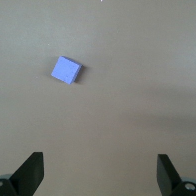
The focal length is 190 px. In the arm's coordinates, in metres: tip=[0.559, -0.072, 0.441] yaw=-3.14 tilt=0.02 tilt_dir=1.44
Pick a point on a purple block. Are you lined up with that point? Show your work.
Purple block: pixel (66, 70)
Spot straight below the gripper: (109, 95)
Offset right in the picture ≈ -0.120 m
Offset up in the picture ≈ 0.080 m
Picture right, in the arm's axes = (cos(yaw), sin(yaw)) = (cos(-3.14), sin(-3.14)) = (-1.000, -0.002)
Picture up, in the arm's axes = (-sin(yaw), cos(yaw)) = (0.002, -1.000)
Move = offset right × picture right + offset up × picture up = -0.120 × (-1.000, -0.002) + 0.080 × (0.002, -1.000) = (0.120, -0.080) m
Target = tip + move = (0.559, -0.072) + (0.120, -0.080) = (0.679, -0.152) m
Distance to move = √(0.120² + (-0.080)²) = 0.144 m
Lined up (within 0.02 m)? 0.144 ≥ 0.02, so no
